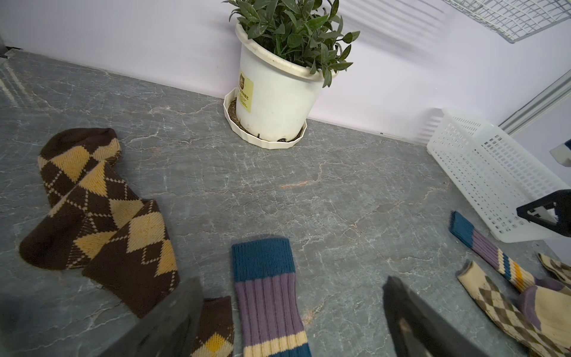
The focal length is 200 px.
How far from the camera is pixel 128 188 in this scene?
0.221 metres

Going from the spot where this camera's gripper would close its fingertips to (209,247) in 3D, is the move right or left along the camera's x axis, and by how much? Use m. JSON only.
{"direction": "left", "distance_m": 0.092}

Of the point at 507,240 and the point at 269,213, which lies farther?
the point at 507,240

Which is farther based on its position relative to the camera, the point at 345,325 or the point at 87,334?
the point at 345,325

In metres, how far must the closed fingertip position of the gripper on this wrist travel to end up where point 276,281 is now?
0.153

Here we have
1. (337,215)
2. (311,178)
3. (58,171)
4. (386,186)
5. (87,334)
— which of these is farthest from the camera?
(386,186)

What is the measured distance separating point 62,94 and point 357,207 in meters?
0.478

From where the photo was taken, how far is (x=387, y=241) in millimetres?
328

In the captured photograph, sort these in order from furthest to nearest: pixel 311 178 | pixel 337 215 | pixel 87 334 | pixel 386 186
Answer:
pixel 386 186 > pixel 311 178 > pixel 337 215 > pixel 87 334

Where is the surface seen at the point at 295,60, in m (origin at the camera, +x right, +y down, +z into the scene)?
(0.010, -0.141, 0.262)

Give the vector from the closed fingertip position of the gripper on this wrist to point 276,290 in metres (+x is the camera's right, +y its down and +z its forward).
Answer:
(-0.013, 0.072, 0.134)

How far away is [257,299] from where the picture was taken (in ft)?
0.715

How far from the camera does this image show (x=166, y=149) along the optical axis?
0.293 m

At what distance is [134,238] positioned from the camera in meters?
0.201

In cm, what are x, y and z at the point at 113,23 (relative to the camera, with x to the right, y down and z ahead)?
(-28.5, -23.4, 32.7)

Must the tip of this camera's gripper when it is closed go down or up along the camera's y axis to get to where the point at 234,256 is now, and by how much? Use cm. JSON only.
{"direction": "down", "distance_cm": 3.8}

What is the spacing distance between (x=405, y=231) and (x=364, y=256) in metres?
0.110

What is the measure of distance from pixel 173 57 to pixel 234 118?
0.157 m

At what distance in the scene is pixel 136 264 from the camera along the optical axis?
0.636 ft

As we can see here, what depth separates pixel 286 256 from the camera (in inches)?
10.01

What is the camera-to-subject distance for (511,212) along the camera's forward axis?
41.4 centimetres

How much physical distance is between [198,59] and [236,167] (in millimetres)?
225

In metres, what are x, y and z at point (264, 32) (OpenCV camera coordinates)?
(-0.029, -0.167, 0.249)

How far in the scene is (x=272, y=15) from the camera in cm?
22.9

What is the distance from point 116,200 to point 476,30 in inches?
27.21

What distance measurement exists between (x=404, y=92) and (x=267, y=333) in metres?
0.552
